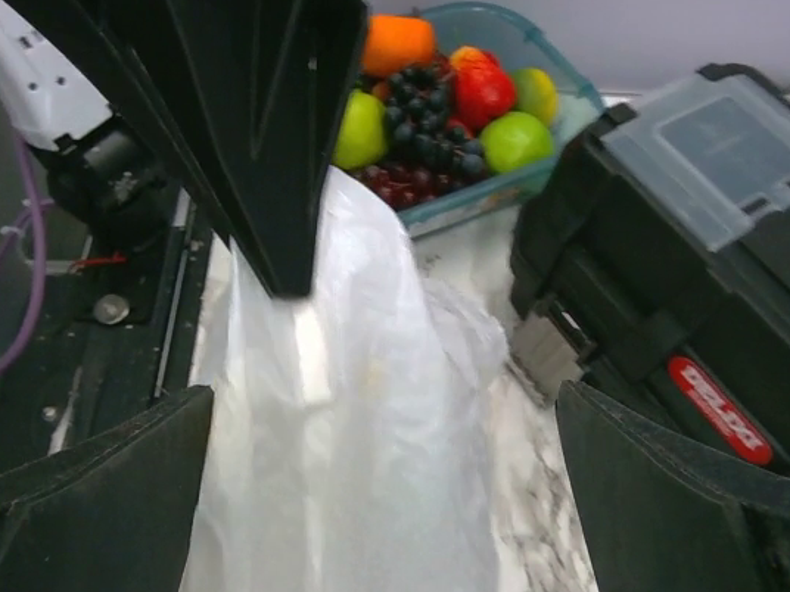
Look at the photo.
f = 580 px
If the robot picked up the plastic bag at [341, 555], it would carry it to the black toolbox at [694, 246] by moving it to the right in the frame.
toward the plastic bag at [341, 555], the camera-relative depth direction for the black toolbox at [694, 246]: closer
For the plastic bag at [341, 555] versus the black toolbox at [694, 246] in the camera frame, the vertical direction is down.
